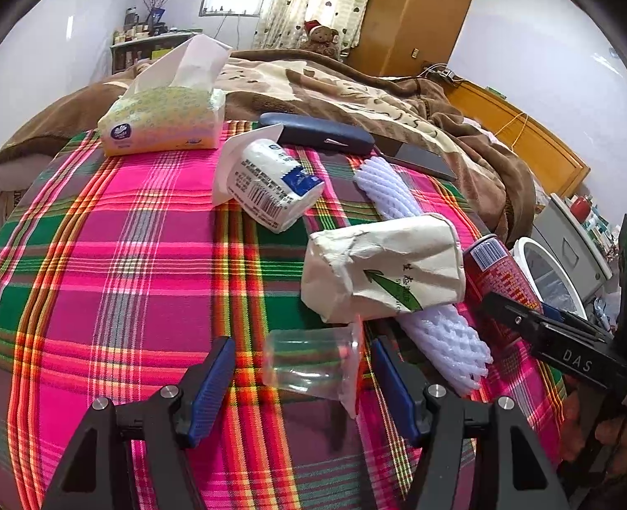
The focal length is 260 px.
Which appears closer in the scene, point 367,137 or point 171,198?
point 171,198

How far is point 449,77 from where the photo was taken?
1313 mm

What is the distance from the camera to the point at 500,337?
0.149 meters

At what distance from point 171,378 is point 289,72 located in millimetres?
1088

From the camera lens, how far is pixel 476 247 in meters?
0.169

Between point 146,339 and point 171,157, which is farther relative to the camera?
point 171,157

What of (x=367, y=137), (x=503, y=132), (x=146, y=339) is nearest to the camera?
(x=146, y=339)

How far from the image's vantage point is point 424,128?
0.679m

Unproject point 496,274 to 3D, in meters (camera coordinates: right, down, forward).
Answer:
(0.136, 0.012, 0.154)

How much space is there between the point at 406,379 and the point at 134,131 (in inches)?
11.36

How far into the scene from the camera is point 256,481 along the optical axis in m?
0.076

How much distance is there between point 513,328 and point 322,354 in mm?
134

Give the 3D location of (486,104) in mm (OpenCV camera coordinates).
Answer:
(1105, -988, 1146)

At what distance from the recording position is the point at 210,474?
0.072 meters

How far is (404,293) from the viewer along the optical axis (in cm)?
12.8

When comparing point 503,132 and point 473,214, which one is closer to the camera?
point 473,214

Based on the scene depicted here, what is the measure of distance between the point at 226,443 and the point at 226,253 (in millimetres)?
110

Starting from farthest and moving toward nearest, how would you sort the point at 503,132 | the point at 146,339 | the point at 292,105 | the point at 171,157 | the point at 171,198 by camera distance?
the point at 503,132, the point at 292,105, the point at 171,157, the point at 171,198, the point at 146,339

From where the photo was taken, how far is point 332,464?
8.9 centimetres

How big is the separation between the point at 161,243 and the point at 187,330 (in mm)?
66

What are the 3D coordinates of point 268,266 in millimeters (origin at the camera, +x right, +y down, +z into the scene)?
(-28, 7, 157)

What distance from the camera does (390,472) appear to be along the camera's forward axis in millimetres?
89

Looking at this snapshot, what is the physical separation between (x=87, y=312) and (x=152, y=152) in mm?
187
